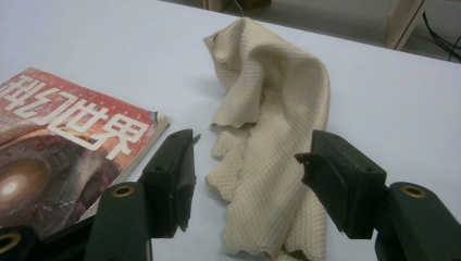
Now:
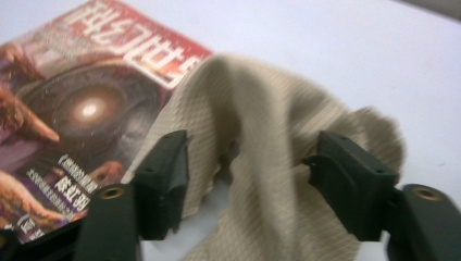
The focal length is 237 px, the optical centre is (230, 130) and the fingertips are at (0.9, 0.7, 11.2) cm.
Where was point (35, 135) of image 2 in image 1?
out of view
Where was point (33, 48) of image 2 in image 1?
out of view
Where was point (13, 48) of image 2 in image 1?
out of view
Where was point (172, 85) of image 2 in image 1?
[97, 145]
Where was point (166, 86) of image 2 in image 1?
[91, 148]
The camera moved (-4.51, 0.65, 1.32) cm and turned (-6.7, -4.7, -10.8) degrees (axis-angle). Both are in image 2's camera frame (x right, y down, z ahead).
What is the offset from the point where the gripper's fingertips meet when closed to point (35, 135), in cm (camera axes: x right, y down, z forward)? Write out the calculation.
Same point in image 1: out of view, so can't triangulate
Estimated depth ~ 15.7 cm
Right of the camera = (x - centre x) * depth / focal length = (35 - 230) * 15.7 / 237 = -12.9 cm
Down from the camera = (y - centre y) * depth / focal length = (135 - 130) * 15.7 / 237 = 0.3 cm
Offset = (right, down, depth) - fingertips = (-12.9, 0.3, 15.7) - (0.9, 0.7, 11.2) = (-13.8, -0.4, 4.5) cm
If I closed now, would that point be between the fingertips? no
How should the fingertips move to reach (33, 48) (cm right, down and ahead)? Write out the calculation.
Same point in image 1: out of view, so can't triangulate
Estimated depth ~ 20.1 cm
Right of the camera ~ -16.9 cm
Down from the camera ~ -7.0 cm
Offset = (right, down, depth) - fingertips = (-16.9, -7.0, 20.1) - (0.9, 0.7, 11.2) = (-17.8, -7.7, 8.9) cm
If I closed now, would that point be between the fingertips? no
